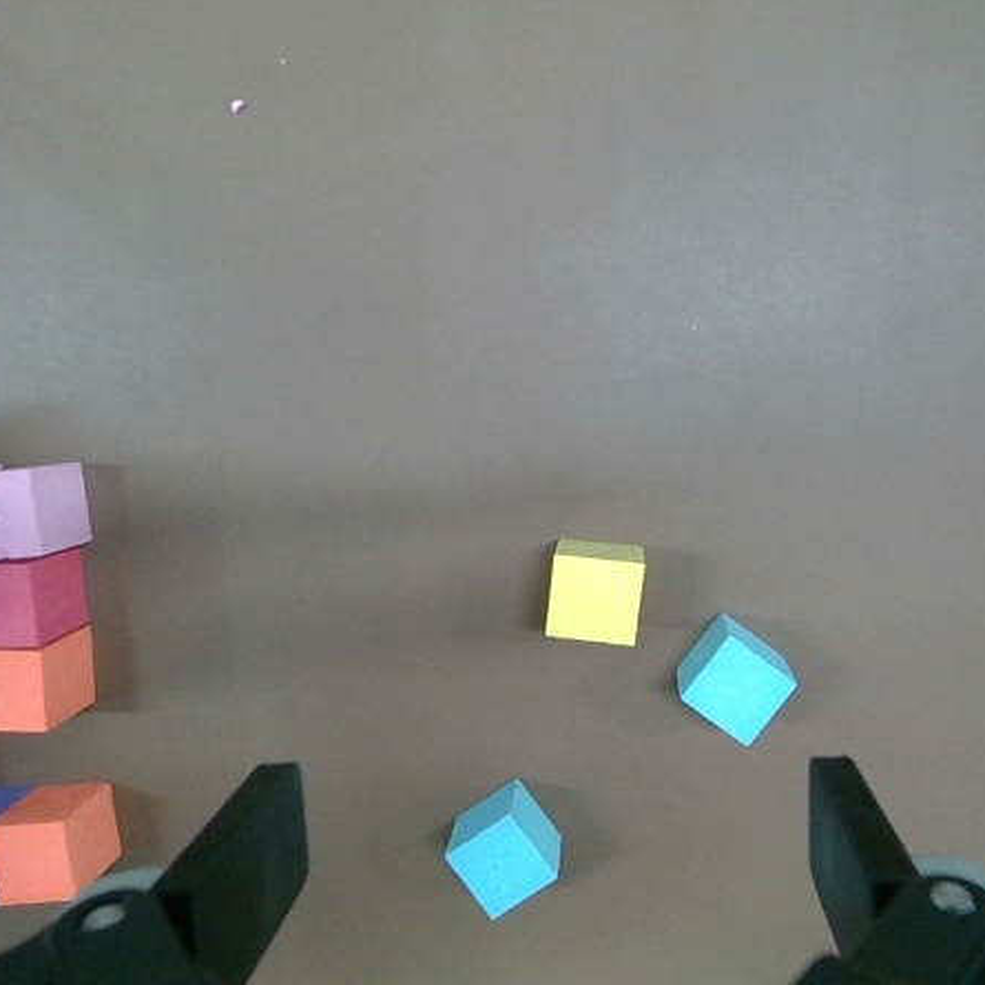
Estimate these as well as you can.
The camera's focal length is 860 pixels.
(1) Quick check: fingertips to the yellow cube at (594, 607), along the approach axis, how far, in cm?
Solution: 42.2
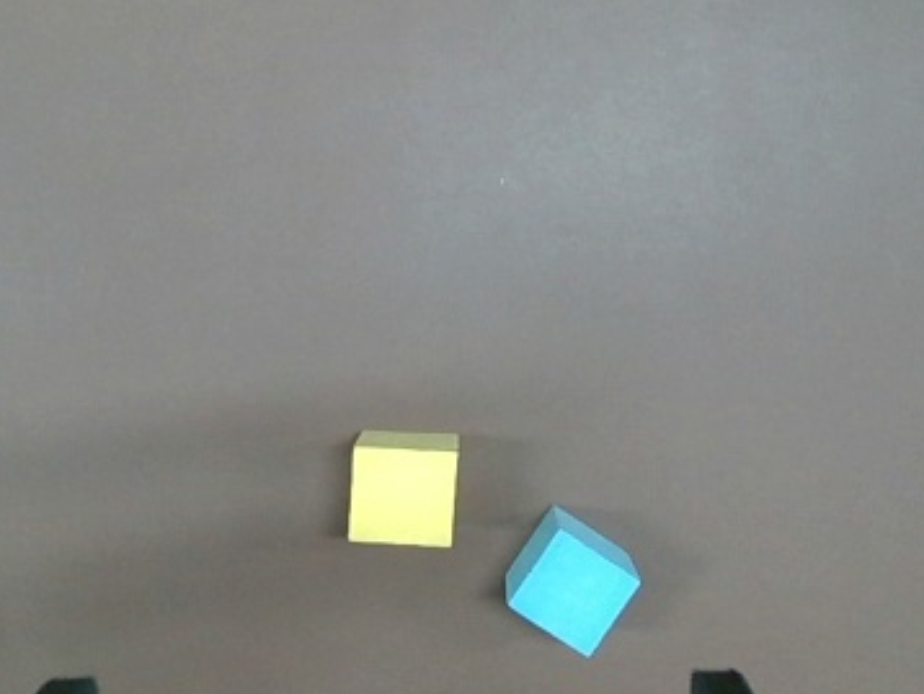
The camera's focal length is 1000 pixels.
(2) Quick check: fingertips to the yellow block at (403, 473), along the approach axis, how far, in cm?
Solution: 43.2
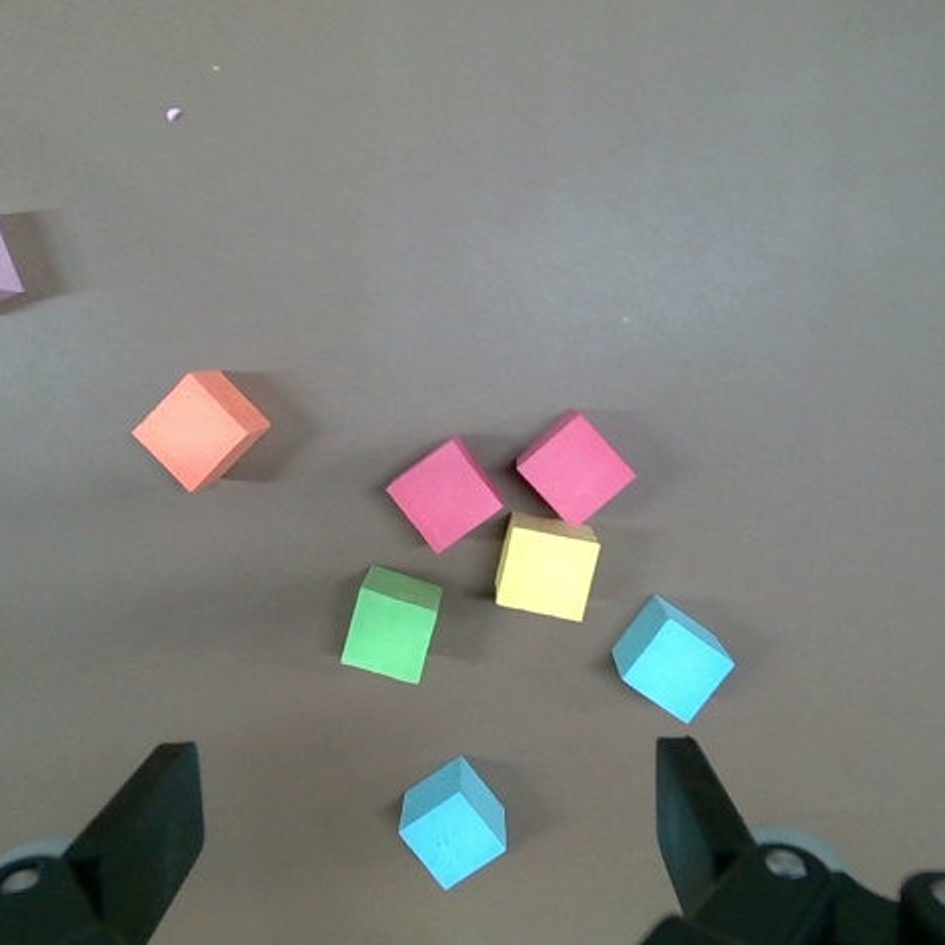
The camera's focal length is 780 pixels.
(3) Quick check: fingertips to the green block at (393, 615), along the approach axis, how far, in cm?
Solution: 39.0
